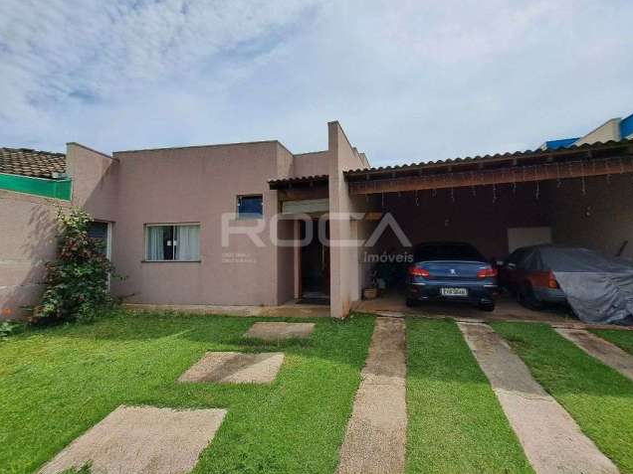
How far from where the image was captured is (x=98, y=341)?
520cm

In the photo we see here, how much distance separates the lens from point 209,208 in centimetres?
795

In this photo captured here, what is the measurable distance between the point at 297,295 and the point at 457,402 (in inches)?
226

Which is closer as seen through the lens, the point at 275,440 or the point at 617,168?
the point at 275,440

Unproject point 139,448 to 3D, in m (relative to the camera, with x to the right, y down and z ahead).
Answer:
(-1.47, 1.77, 2.49)

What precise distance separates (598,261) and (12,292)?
11893 mm

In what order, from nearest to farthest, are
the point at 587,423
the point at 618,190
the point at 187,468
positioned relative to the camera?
the point at 187,468 → the point at 587,423 → the point at 618,190

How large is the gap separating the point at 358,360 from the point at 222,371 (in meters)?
1.84

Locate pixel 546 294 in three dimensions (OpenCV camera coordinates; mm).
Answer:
(4711, 1181, 6101)

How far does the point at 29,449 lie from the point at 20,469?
0.26 metres

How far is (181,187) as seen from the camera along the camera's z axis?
26.8 feet

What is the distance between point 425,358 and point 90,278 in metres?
7.26

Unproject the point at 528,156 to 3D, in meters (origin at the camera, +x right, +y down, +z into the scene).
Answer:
(3.69, -1.40, 5.19)

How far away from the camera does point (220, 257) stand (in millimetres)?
7823

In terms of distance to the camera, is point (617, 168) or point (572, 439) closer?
point (572, 439)

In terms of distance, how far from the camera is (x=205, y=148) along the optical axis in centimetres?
806

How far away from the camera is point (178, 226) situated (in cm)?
822

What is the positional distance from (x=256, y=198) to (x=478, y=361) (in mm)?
5941

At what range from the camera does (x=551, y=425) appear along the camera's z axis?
2.68m

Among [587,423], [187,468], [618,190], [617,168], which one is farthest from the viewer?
[618,190]

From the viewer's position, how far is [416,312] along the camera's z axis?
6.59m

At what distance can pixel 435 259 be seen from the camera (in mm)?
6214
